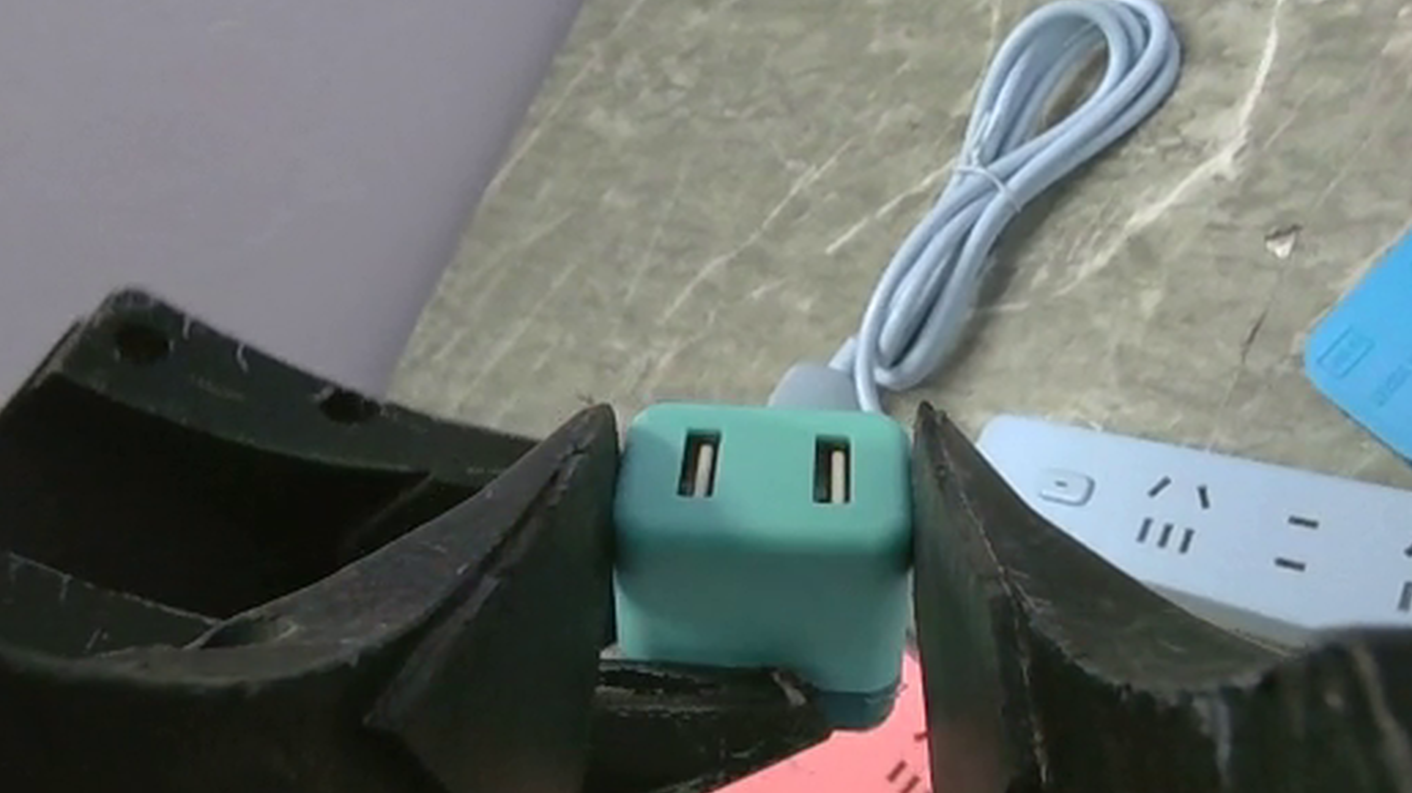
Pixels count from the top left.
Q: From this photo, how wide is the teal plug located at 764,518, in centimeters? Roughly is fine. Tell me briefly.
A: The width across the teal plug located at 764,518 works out to 4 cm.
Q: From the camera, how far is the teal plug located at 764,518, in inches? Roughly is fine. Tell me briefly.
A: The teal plug located at 764,518 sits 5 in from the camera.
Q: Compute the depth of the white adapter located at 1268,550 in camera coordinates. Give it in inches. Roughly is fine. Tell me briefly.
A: The camera is separated from the white adapter located at 1268,550 by 11 in.
